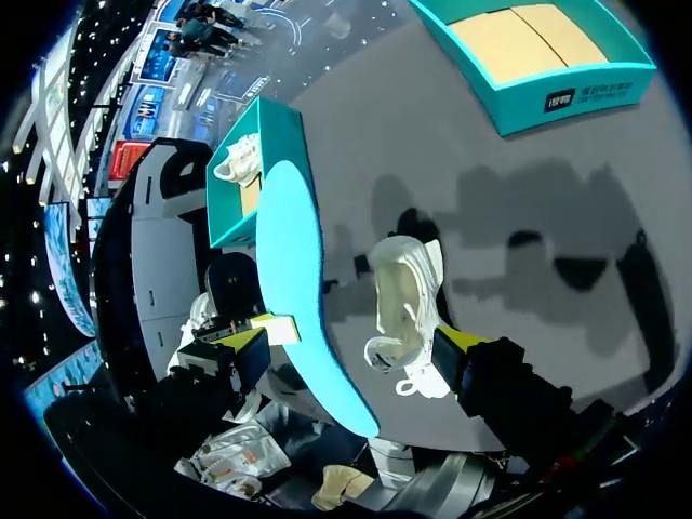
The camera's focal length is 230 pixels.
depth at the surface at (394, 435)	42 centimeters
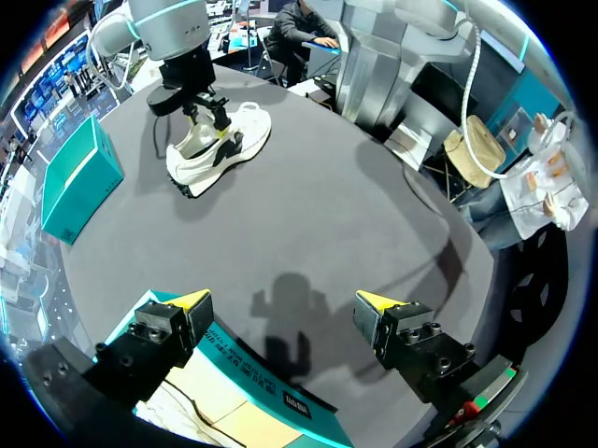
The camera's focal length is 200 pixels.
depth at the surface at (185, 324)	7 centimeters
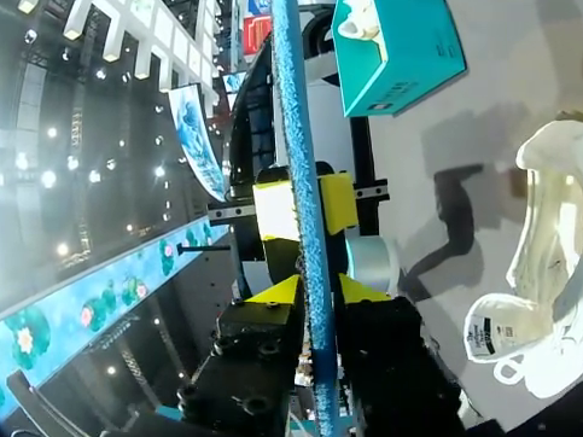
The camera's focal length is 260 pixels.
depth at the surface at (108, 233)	455 centimeters
